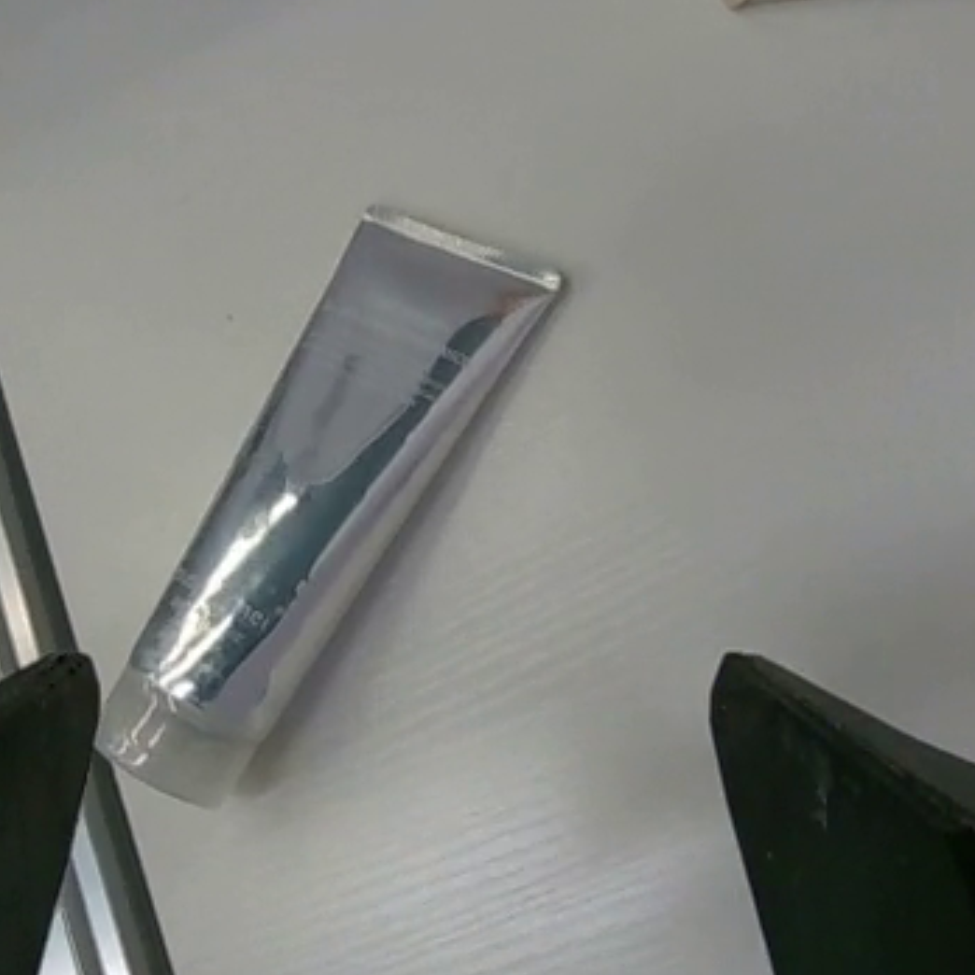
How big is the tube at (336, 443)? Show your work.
Real size ~ 19.8 cm
Opposite edges: (124, 766), (469, 242)
Size in the image = sqrt((469 - 124)**2 + (766 - 242)**2) = 627 px
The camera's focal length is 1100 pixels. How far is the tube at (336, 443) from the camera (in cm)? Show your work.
Distance from the camera = focal length * real size / size in the image = 1100 * 19.8 / 627 = 34.7 cm
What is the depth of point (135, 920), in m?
0.367
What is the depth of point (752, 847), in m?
0.134
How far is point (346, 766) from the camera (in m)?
0.348
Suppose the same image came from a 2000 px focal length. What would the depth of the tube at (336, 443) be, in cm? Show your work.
Distance from the camera = focal length * real size / size in the image = 2000 * 19.8 / 627 = 63.2 cm
